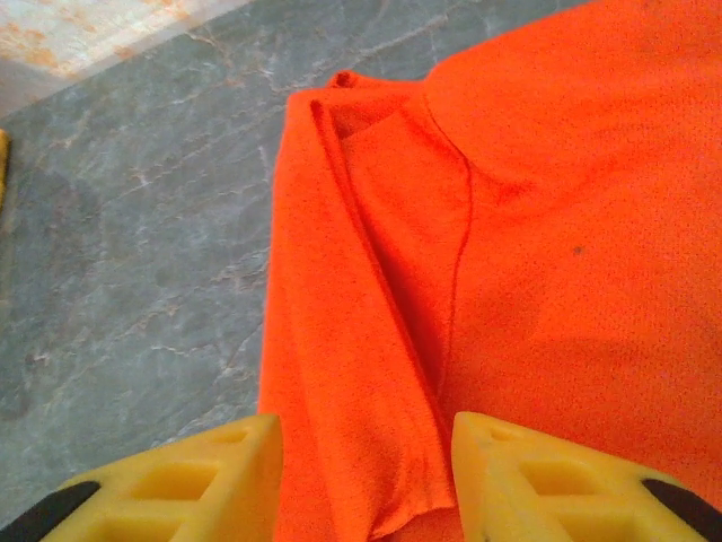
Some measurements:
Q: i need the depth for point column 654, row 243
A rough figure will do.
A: Point column 654, row 243 sits about 12 cm away.
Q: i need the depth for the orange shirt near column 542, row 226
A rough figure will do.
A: The orange shirt near column 542, row 226 sits about 14 cm away.
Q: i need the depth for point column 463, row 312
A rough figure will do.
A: Point column 463, row 312 sits about 15 cm away.
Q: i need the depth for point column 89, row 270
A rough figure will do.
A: Point column 89, row 270 sits about 29 cm away.
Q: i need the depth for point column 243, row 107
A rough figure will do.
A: Point column 243, row 107 sits about 24 cm away.
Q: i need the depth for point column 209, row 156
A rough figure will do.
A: Point column 209, row 156 sits about 25 cm away.
